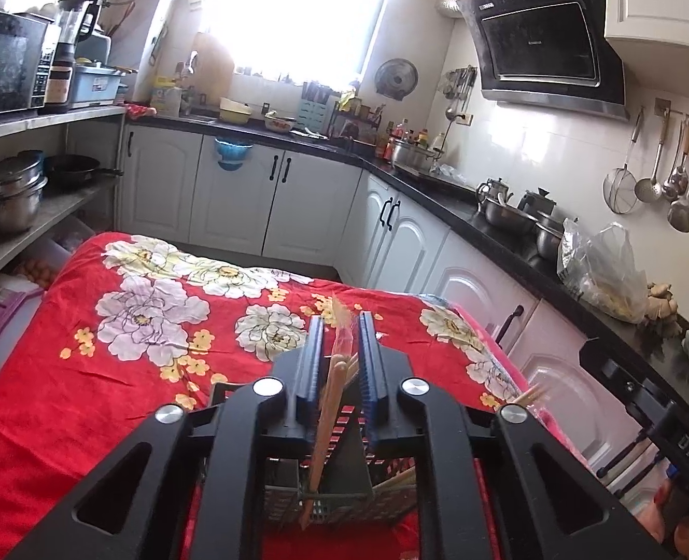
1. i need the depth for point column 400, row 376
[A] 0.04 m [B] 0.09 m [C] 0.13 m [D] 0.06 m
B
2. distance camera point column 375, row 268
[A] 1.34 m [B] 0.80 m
A
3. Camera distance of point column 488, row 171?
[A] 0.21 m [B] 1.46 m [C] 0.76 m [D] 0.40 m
B
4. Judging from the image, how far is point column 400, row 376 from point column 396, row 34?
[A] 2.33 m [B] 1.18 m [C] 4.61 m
A
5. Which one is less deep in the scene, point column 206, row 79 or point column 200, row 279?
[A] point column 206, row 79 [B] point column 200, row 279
B
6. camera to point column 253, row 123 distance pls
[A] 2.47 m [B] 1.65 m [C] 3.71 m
B
